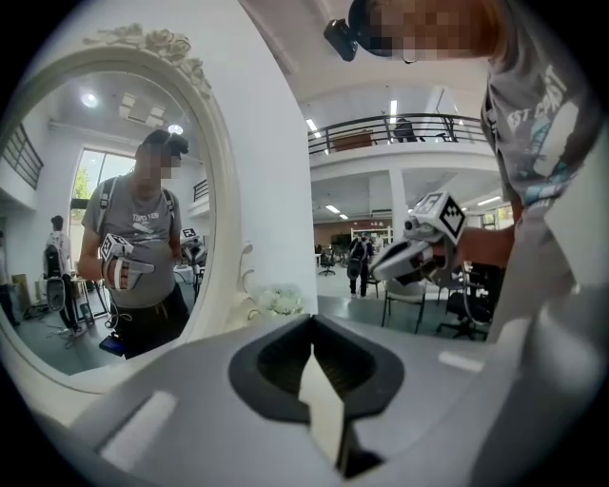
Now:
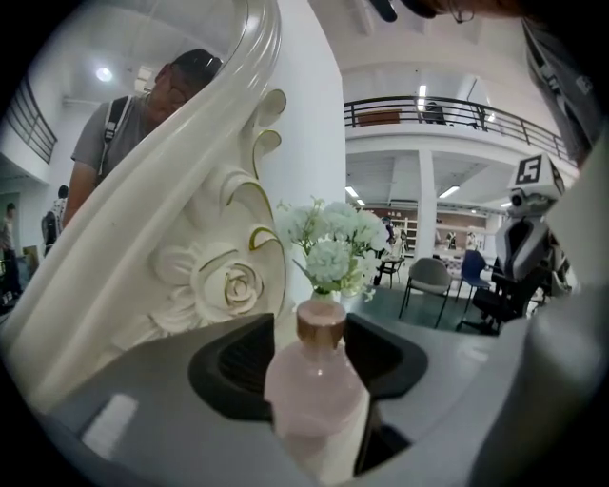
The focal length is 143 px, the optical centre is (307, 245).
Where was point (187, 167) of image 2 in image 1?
[225, 309]
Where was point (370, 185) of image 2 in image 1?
[350, 201]
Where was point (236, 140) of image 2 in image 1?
[235, 286]
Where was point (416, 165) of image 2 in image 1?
[388, 184]
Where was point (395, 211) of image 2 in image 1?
[377, 221]
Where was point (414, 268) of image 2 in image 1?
[388, 282]
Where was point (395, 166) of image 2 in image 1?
[370, 184]
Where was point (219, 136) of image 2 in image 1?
[231, 292]
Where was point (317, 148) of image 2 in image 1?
[280, 233]
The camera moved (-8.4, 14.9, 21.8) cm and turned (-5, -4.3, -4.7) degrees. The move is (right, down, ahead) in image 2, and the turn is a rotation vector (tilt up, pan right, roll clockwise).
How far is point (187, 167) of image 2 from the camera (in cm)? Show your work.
Match in image 1: (225, 309)
Lens distortion: too large to triangulate
Depth by eye ≈ 7.1 cm
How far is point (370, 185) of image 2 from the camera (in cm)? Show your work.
Match in image 1: (350, 201)
Lens distortion: too large to triangulate
Depth by eye ≈ 379.7 cm
